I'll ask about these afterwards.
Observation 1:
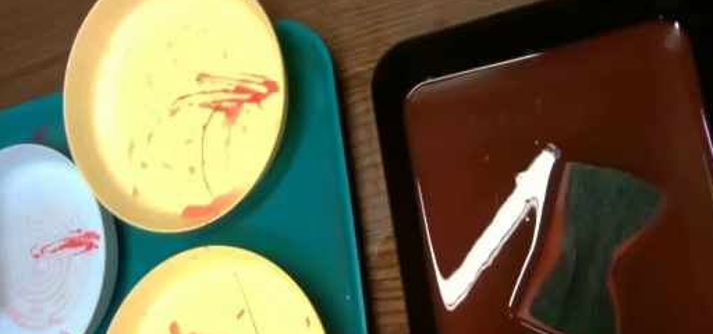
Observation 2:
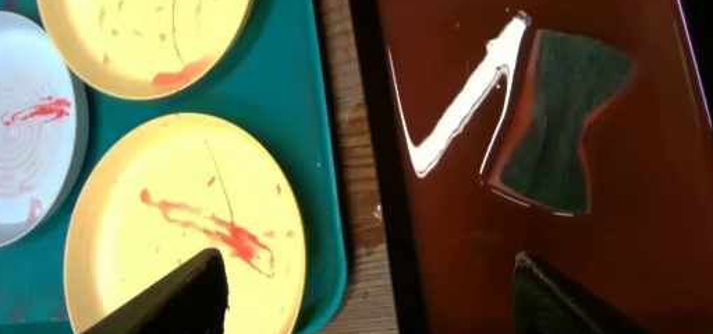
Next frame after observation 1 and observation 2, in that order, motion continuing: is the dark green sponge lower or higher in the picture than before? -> Higher
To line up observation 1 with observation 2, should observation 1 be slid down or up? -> Up
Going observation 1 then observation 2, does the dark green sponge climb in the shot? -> Yes
